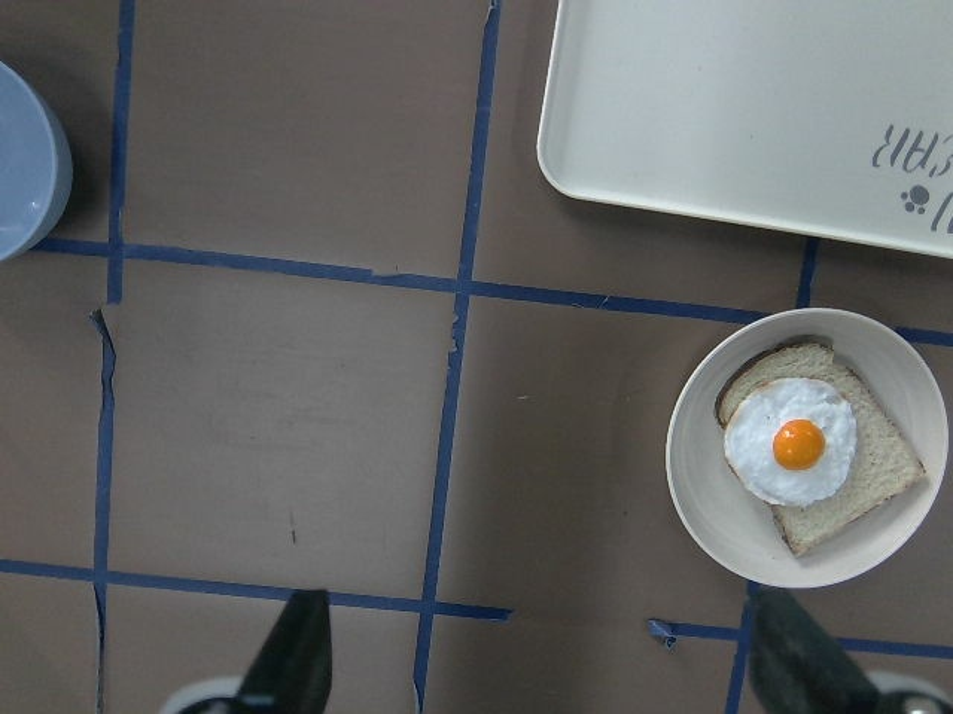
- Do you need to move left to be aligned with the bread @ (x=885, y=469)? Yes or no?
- no
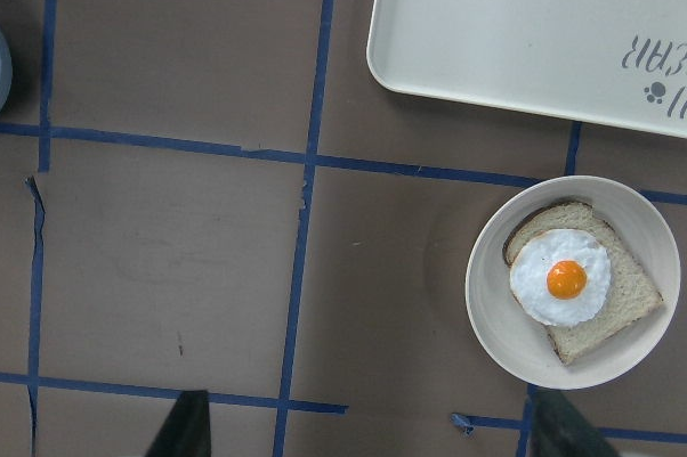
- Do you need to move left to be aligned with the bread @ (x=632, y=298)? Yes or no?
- no
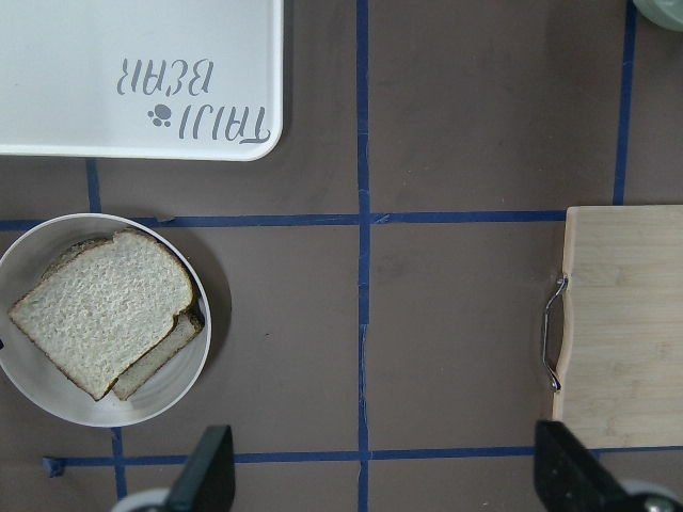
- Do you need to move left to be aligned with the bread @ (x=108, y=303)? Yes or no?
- yes
